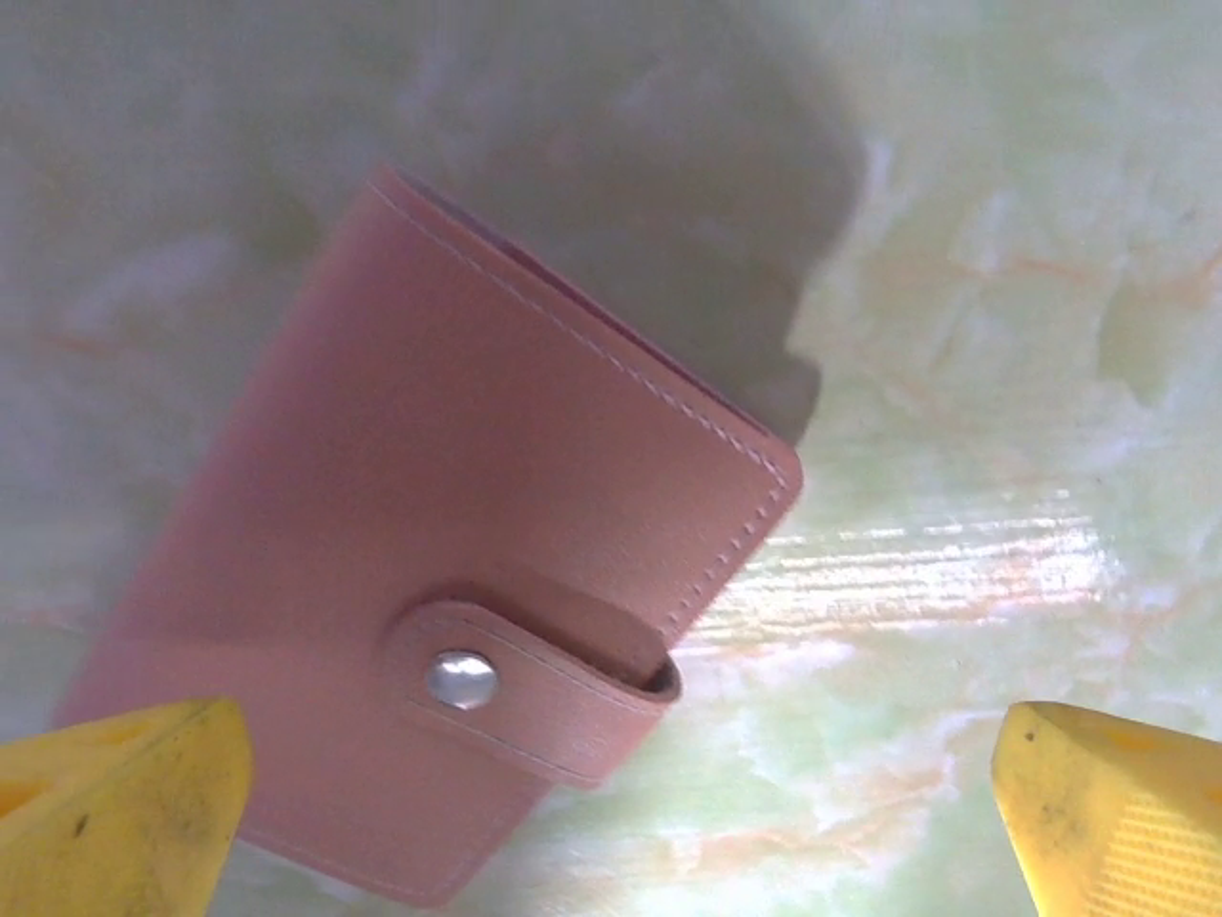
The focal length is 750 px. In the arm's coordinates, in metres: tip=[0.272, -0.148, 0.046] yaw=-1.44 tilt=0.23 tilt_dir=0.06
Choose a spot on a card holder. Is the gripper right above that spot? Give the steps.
Card holder: pixel (447, 539)
Where the gripper would land: (619, 673)
Error right in the picture ≈ -0.022 m
Error up in the picture ≈ 0.019 m
Picture right, in the arm's axes = (cos(yaw), sin(yaw)) = (cos(-1.44), sin(-1.44)) = (0.130, -0.991)
Picture up, in the arm's axes = (-sin(yaw), cos(yaw)) = (0.991, 0.130)
Move = error right × picture right + error up × picture up = -0.022 × (0.130, -0.991) + 0.019 × (0.991, 0.130) = (0.016, 0.024) m
New position = tip + move = (0.272, -0.148) + (0.016, 0.024) = (0.288, -0.124) m
Distance to move = √(0.016² + 0.024²) = 0.029 m
Lined up (within 0.02 m)? 0.029 ≥ 0.02, so no
